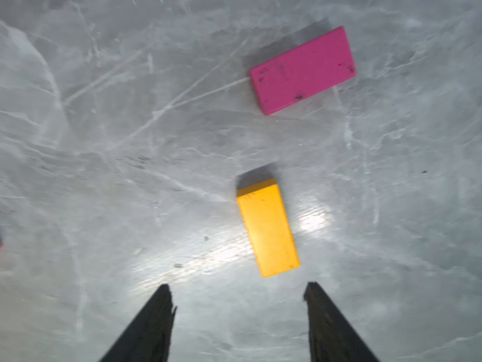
Relative to the gripper's fingertips, the loose pink block at (303, 70) is positioned 0.037 metres right, 0.070 metres up and 0.090 metres forward.
Taken left-right from the claw, the loose amber block at (267, 229) is located 0.017 metres right.
Depth-wise, along the approach, the loose amber block at (267, 229) lies in front of the fingers by 0.065 metres.
